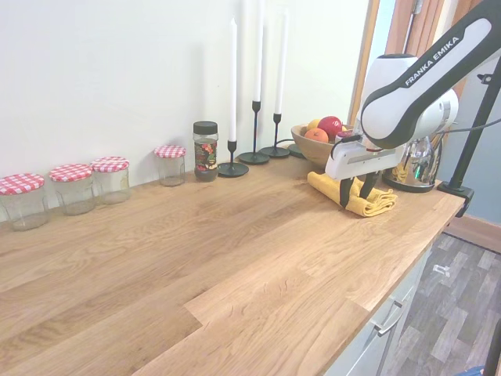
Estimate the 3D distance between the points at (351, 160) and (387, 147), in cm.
14.5
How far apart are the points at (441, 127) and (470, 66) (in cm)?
15.1
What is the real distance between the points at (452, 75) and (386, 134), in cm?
11.7
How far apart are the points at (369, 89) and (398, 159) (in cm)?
21.3
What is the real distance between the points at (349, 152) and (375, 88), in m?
0.13
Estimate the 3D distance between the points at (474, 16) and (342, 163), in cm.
32.2
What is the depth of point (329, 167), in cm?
66.1
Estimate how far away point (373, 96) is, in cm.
50.1
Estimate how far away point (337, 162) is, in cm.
63.9
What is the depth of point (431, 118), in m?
0.49
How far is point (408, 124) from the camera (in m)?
0.47
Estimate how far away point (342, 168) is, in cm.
65.1
